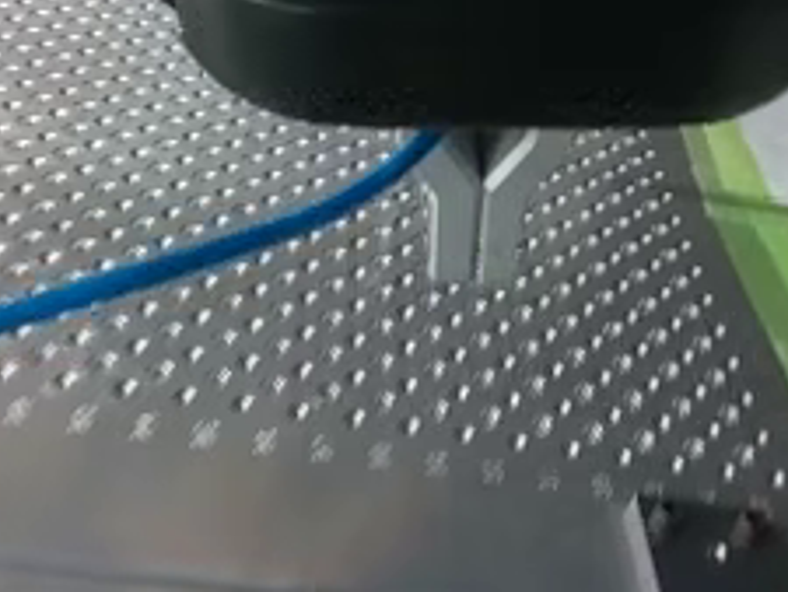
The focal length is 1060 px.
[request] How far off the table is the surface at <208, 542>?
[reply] The surface at <208, 542> is 0.0 centimetres above the table.
